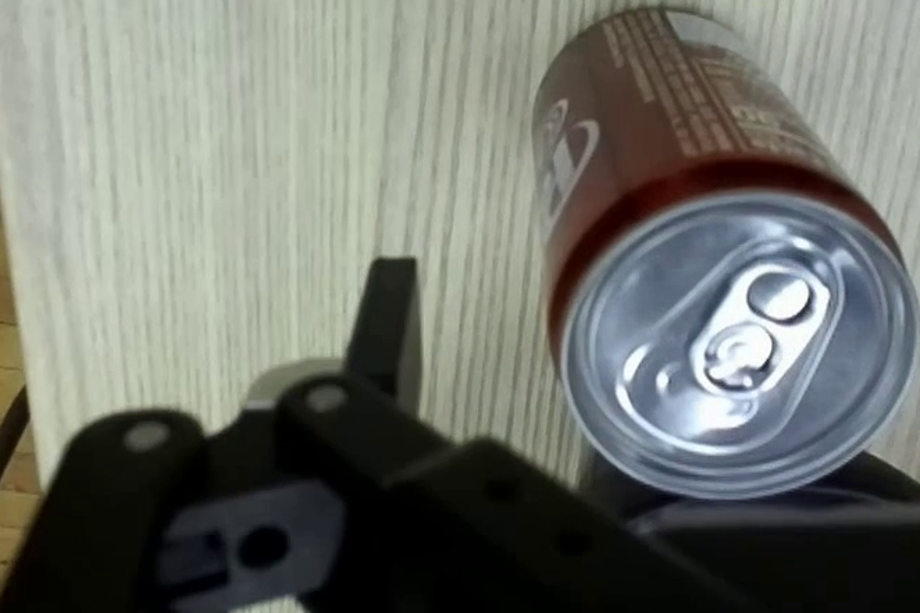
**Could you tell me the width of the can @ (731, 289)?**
About 4.9 cm across.

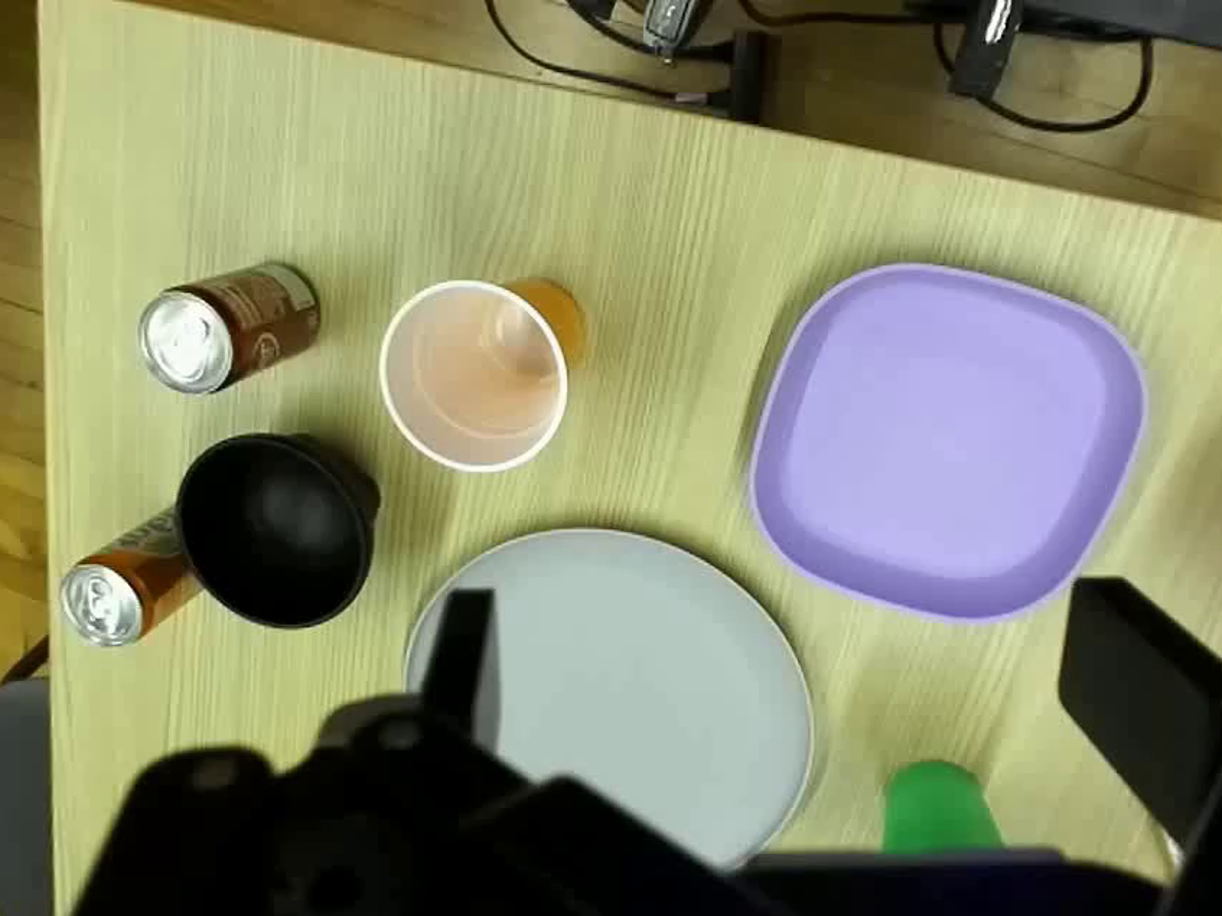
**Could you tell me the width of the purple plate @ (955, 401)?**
About 18.5 cm across.

